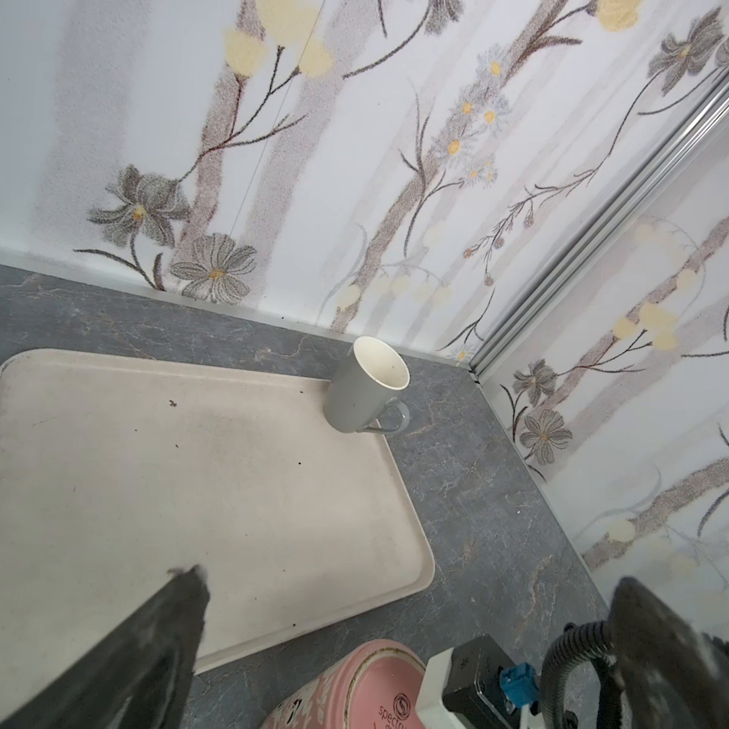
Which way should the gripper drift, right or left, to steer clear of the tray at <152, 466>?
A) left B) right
B
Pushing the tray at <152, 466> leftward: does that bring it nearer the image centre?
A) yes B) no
B
